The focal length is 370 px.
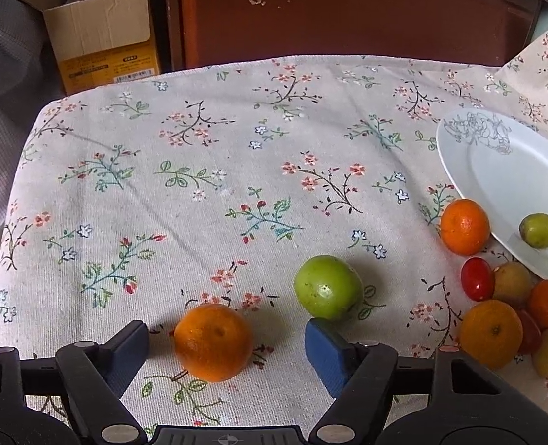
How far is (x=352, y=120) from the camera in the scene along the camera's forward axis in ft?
0.94

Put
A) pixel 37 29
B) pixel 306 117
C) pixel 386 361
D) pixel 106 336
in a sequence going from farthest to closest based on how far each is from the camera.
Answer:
pixel 37 29
pixel 306 117
pixel 106 336
pixel 386 361

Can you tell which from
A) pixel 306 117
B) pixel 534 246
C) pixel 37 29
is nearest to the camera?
pixel 534 246

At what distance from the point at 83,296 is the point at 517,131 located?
0.39 meters

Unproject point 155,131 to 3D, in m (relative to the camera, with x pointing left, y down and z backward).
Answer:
(0.086, -0.068, -0.257)

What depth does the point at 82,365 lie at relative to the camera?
0.261 feet

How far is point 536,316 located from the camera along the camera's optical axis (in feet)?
0.55

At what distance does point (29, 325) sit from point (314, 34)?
0.33 m

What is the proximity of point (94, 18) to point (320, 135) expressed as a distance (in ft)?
0.99

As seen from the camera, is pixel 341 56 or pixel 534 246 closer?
pixel 534 246

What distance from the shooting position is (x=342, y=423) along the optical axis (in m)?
0.07

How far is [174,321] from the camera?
0.543ft

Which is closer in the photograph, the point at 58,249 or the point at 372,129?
the point at 58,249

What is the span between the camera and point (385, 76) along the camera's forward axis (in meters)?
0.33

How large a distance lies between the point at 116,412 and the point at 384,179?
0.22 metres

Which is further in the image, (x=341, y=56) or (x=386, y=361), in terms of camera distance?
(x=341, y=56)

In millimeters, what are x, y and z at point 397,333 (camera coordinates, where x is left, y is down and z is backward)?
(-64, 56, -175)

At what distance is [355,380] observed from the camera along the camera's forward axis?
82mm

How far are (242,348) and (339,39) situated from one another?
30.8 cm

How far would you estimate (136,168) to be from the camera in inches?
9.05

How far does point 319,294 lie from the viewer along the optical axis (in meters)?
0.16

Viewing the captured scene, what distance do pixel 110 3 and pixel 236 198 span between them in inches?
12.19

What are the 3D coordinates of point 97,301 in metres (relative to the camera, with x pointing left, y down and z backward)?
(0.087, 0.039, -0.165)
